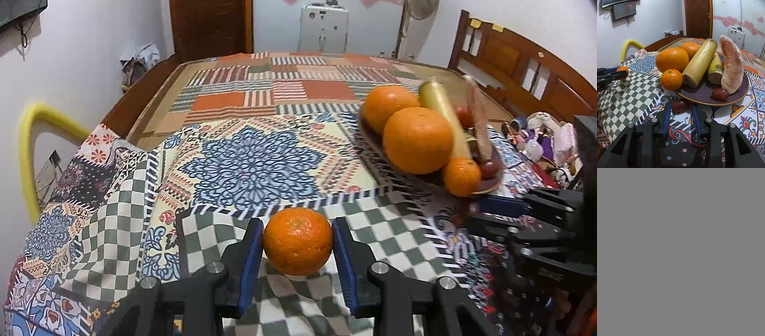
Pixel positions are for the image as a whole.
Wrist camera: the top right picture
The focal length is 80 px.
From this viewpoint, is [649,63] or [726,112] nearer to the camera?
[726,112]

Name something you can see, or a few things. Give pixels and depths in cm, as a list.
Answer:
- pomelo segment (731,62): 11.2 cm
- tangerine (671,79): 10.8 cm
- brown plate (731,98): 10.7 cm
- dark red fruit (680,105): 11.7 cm

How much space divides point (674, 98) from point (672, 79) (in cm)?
4.8

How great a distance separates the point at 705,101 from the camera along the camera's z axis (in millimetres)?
108

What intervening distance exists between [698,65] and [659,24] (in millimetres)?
1864

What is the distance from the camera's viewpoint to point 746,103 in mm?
119

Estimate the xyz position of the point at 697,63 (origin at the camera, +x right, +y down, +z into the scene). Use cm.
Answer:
(2.7, -3.3, 12.7)

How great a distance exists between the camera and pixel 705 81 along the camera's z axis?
157 millimetres

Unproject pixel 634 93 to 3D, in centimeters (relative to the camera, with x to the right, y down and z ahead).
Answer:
(-10.6, 2.0, 16.0)

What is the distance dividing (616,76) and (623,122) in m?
0.096

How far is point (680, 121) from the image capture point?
111mm

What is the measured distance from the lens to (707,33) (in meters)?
2.055

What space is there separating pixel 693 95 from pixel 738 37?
1.686 meters

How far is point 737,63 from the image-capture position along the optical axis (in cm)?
10.9

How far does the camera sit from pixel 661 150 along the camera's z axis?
0.078 m

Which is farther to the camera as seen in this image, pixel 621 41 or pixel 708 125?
pixel 621 41

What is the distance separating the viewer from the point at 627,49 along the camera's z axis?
0.959 meters

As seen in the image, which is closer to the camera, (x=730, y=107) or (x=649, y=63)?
(x=730, y=107)
